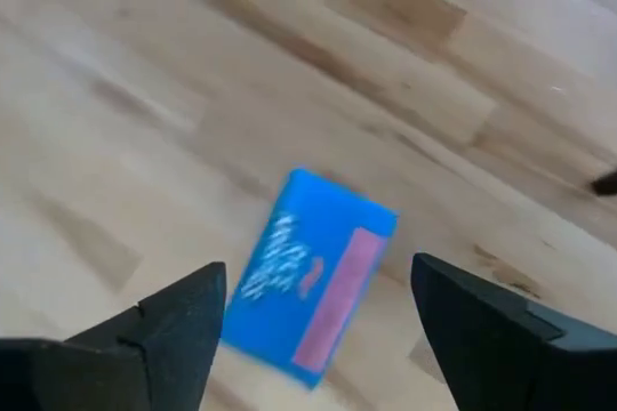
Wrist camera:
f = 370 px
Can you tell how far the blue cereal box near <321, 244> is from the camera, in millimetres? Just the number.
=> 133
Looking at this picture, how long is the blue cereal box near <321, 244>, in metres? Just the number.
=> 0.068
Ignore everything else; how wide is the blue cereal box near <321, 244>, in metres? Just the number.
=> 0.042
